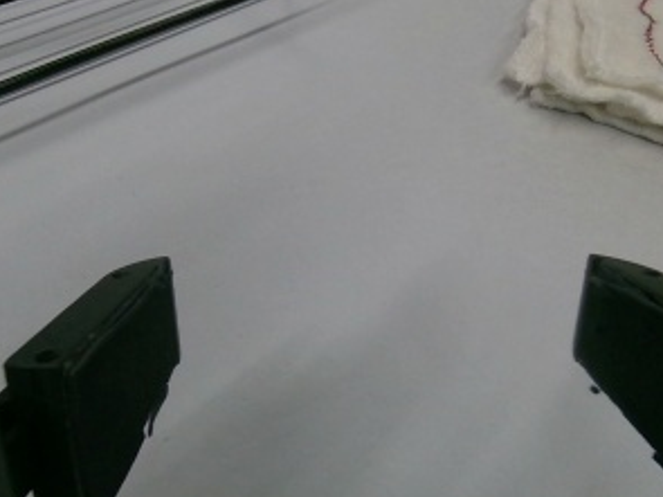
Query: the depth at pixel column 50, row 124?
Result: 0.187 m
Query: What distance separates pixel column 479, row 106 from the camera?
Result: 0.209 m
Query: Which one is more in the foreground, pixel column 302, row 208 or pixel column 648, row 347?
Result: pixel column 648, row 347
Query: Depth of pixel column 61, row 201 from the viewer?
Result: 0.166 m
Query: the camera and pixel column 5, row 158 more than 0.3 m apart?
Result: no
Query: What depth does the camera see pixel column 428, row 140 at?
Result: 0.195 m
Query: need distance pixel column 479, row 106 to pixel column 5, row 158
Result: 0.187 m
